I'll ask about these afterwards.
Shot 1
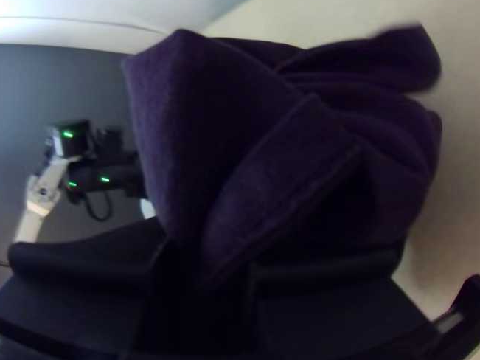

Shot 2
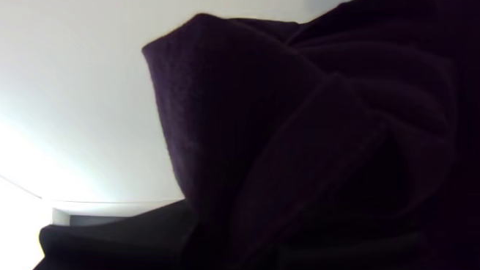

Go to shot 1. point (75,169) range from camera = 0.337 m
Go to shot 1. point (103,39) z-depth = 1.032 m
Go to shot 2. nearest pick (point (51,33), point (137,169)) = point (51,33)
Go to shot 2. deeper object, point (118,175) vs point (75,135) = point (118,175)
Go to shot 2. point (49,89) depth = 0.426 m
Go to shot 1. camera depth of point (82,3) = 0.602 m
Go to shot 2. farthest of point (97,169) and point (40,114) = point (97,169)
